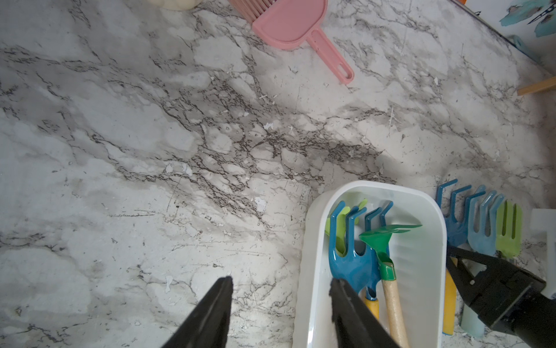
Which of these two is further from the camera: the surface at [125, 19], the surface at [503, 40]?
The surface at [503, 40].
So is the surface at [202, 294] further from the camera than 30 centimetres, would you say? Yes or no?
No.
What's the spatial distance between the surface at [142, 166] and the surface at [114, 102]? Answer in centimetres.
6.5 centimetres.
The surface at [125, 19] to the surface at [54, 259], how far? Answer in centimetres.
23.0 centimetres.
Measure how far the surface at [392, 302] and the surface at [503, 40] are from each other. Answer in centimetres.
51.0 centimetres.
